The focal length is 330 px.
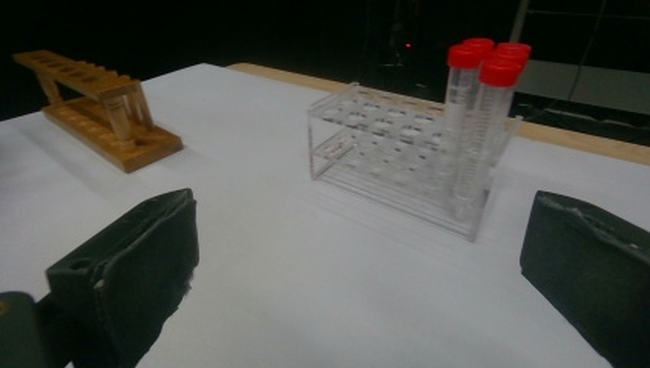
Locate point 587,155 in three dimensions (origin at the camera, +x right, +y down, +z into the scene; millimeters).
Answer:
(278, -29, 349)

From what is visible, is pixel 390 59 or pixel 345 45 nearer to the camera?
pixel 345 45

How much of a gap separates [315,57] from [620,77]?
125.7 cm

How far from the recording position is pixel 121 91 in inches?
12.09

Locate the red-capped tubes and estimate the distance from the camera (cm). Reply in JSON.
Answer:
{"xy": [482, 115], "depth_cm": 22.6}

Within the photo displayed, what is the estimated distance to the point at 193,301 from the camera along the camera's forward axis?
0.215m

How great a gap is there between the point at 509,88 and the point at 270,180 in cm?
21.3

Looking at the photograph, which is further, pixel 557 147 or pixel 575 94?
pixel 575 94

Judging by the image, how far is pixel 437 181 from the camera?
0.869 feet

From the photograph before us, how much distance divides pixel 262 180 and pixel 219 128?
141 mm

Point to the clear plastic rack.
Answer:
(399, 154)

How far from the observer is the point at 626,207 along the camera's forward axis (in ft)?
0.910

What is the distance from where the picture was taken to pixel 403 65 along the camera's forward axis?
6.395 ft

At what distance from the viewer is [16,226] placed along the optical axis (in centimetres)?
27.9

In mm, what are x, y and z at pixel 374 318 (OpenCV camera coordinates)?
(31, 82, 202)

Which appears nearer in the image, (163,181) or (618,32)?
(163,181)

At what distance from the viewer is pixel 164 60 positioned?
1.249 meters

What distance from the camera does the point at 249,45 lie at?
64.58 inches

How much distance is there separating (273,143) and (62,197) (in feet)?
0.694
